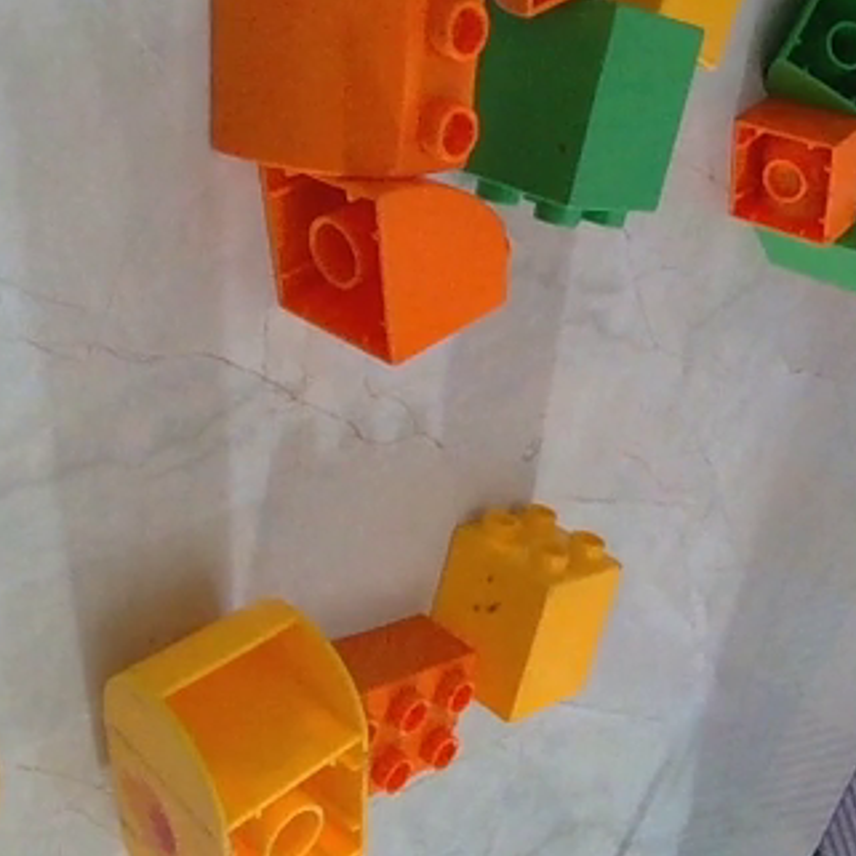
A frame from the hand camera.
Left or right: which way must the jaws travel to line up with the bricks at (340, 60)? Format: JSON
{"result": "left"}
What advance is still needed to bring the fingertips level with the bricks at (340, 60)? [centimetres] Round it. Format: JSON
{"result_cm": 9}
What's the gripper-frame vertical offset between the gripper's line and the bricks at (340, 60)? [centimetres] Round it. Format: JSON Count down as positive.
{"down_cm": -4}
